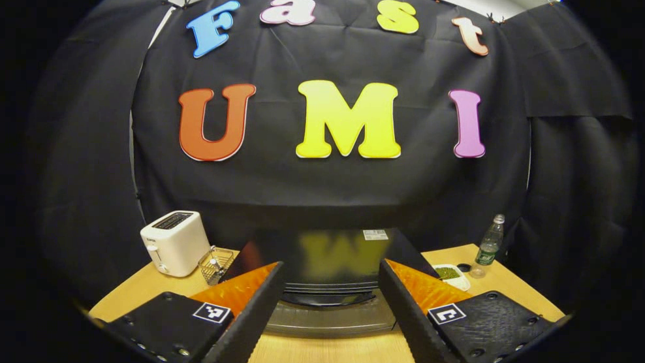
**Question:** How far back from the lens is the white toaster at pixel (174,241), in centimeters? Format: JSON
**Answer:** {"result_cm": 41.3}

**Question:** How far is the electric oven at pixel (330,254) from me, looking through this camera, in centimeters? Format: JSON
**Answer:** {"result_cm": 31.9}

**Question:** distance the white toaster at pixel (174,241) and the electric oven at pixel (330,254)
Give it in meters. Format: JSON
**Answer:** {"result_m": 0.404}

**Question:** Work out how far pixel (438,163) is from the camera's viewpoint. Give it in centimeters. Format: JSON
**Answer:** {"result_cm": 62.9}

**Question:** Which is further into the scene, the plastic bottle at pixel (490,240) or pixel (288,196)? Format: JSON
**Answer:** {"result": "pixel (288,196)"}

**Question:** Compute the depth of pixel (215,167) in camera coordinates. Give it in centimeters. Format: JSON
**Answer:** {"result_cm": 62.9}

